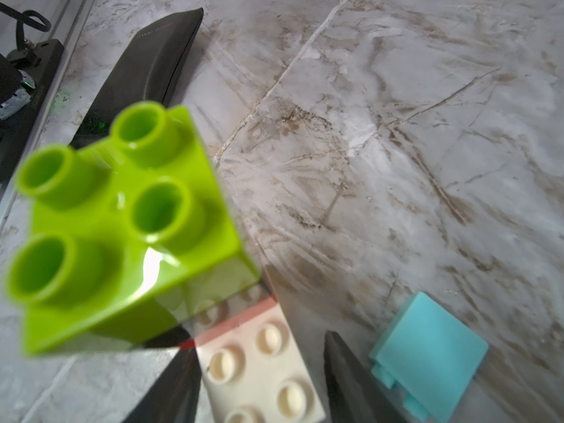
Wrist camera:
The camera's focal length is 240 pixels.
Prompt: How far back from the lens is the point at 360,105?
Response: Roughly 197 mm.

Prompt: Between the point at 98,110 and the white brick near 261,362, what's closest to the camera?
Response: The white brick near 261,362.

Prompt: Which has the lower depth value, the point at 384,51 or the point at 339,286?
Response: The point at 339,286.

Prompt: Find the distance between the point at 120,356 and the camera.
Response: Roughly 130 mm.

